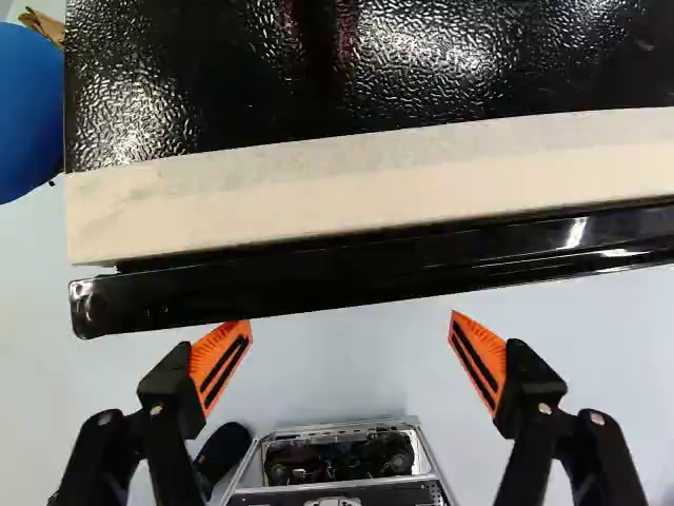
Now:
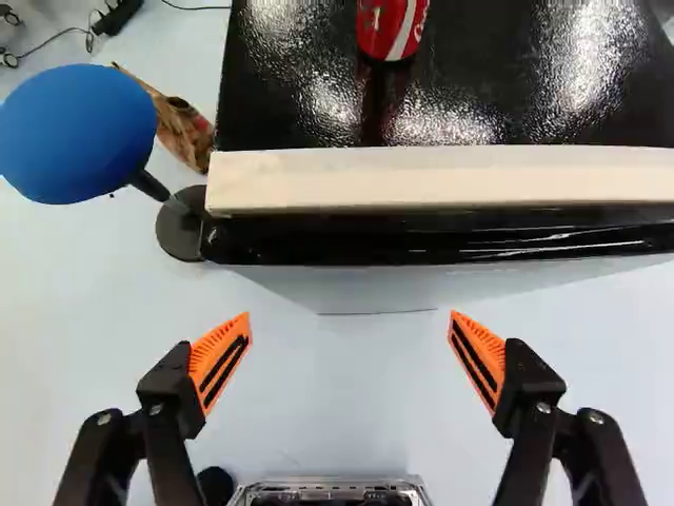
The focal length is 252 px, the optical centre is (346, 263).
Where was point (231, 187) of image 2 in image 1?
[98, 228]
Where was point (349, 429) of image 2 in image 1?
[350, 381]
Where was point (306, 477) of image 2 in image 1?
[315, 425]
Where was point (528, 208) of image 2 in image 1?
[528, 217]
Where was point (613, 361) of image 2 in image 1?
[611, 301]
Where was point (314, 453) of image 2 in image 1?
[320, 404]
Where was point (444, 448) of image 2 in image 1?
[440, 391]
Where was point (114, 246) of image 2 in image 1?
hidden
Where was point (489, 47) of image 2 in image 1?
out of view
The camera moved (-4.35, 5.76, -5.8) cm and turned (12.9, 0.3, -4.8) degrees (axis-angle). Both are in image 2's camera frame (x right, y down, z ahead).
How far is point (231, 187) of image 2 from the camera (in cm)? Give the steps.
Match in image 1: (98, 228)
Lens distortion: small
With the camera's turn undone = (98, 228) rotated by (-12.9, -0.3, 4.8) degrees = (101, 264)
Disparity in x = 101 - 231 = -130 px
Pixels from centre = 101 - 346 = -245 px
Depth = (focal length · move right - pixels from centre · move ahead) / disparity = (252 · (-4.35) - (-245) · (-5.8)) / (-130) = (-1096.2 - 1421) / (-130) = -2517.2 / (-130) = 19.4 cm
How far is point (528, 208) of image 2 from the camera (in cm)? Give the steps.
Match in image 1: (528, 217)
Lens distortion: small
With the camera's turn undone = (528, 217) rotated by (-12.9, -0.3, 4.8) degrees = (525, 289)
Disparity in y = 289 - 208 = 81 px
Pixels from centre = 289 - 263 = 26 px
Depth = (focal length · move down - pixels from centre · move ahead) / disparity = (252 · 5.76 - 26 · (-5.8)) / 81 = (1451.52 - (-150.8)) / 81 = 1602.32 / 81 = 19.8 cm
